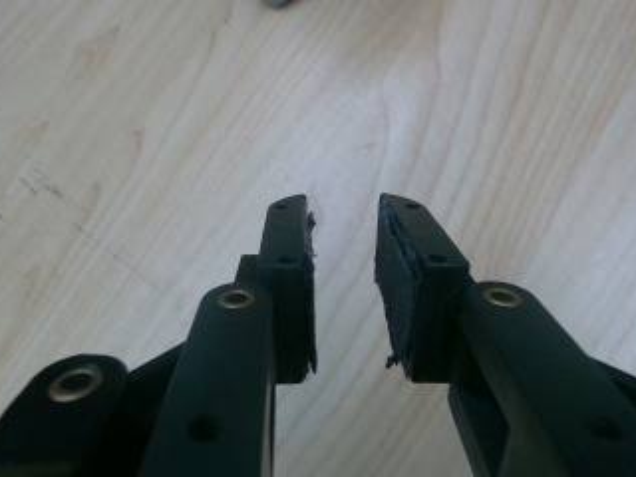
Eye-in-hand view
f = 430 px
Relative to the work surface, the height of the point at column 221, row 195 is 0 centimetres.
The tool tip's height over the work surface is 5 centimetres.
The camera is 16 centimetres above the work surface.
